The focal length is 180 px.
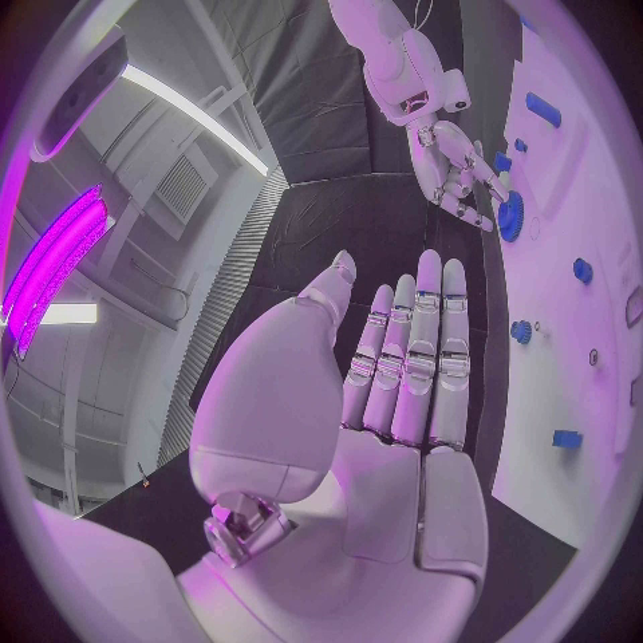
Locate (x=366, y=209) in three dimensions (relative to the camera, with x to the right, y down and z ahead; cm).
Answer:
(24.8, -55.5, 101.3)

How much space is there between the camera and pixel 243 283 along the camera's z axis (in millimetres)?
1245

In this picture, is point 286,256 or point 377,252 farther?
point 286,256

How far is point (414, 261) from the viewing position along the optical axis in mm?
799

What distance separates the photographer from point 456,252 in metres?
0.745

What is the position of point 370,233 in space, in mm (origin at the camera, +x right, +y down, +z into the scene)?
(247, -397, 943)

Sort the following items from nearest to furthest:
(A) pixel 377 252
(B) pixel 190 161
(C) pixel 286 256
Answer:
(A) pixel 377 252 → (C) pixel 286 256 → (B) pixel 190 161

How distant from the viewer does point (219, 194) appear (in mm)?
1933

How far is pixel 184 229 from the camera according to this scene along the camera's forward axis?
1.687 meters

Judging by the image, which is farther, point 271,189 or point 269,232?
point 271,189

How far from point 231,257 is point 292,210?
647mm

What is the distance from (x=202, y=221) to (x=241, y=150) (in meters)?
0.894

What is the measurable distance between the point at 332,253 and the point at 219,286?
102.0cm

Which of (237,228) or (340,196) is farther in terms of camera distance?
(237,228)

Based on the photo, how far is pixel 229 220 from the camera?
175.2 centimetres

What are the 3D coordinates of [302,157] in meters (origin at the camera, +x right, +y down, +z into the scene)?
(-0.179, -1.008, 1.161)

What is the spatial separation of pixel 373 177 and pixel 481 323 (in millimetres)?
1018

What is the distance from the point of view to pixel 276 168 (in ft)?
5.671

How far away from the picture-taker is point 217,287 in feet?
4.505

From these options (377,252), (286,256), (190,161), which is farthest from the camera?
(190,161)

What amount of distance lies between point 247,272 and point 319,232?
597mm

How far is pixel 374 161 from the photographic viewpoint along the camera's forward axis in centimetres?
108.9

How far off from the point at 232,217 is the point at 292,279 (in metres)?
1.339
